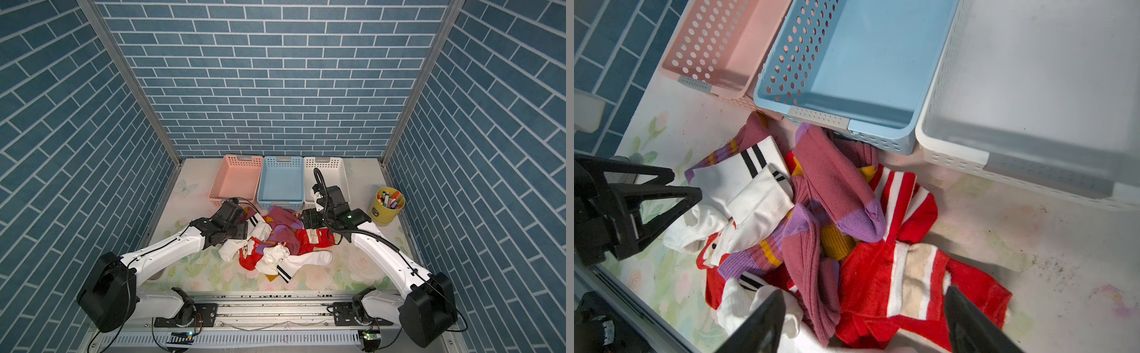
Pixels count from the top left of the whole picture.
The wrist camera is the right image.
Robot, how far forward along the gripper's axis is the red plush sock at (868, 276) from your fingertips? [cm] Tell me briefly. Roughly 9.7 cm ahead of the tips.
